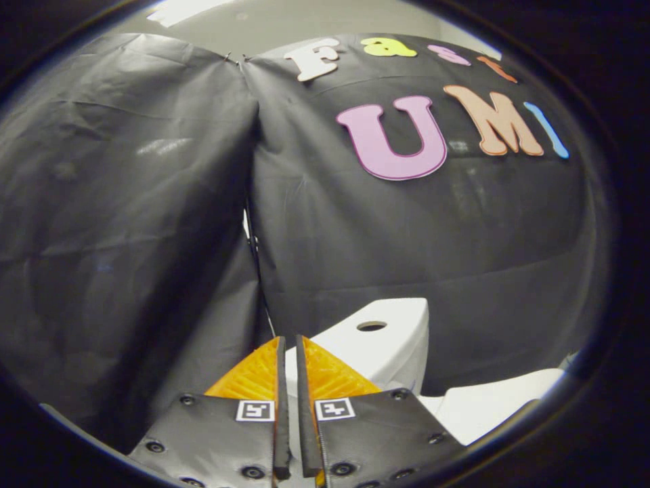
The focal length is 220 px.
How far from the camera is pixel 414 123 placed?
51.4 centimetres

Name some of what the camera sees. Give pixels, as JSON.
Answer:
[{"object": "smooth white toilet tank", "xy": [382, 342]}, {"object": "glossy lid", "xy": [490, 407]}]

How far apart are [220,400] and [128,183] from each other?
500mm

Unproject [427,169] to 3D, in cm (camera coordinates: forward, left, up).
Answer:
(51.7, -27.9, 22.5)

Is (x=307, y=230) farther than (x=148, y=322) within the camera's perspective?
Yes

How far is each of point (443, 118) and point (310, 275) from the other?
675mm

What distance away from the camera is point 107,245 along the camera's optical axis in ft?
0.877

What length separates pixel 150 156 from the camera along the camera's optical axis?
35.7 cm

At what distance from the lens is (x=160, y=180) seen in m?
0.380

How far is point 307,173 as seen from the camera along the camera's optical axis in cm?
64.1

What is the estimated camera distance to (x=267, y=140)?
2.178 feet

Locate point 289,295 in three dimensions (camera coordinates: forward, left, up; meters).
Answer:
(0.644, 0.104, -0.176)

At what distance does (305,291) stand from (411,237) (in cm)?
34.4

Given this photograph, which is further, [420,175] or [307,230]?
[307,230]

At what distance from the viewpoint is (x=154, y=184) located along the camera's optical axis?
36.5cm

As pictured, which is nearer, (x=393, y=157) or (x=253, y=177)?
(x=393, y=157)

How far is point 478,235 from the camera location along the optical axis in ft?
1.559

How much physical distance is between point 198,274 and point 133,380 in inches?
13.52
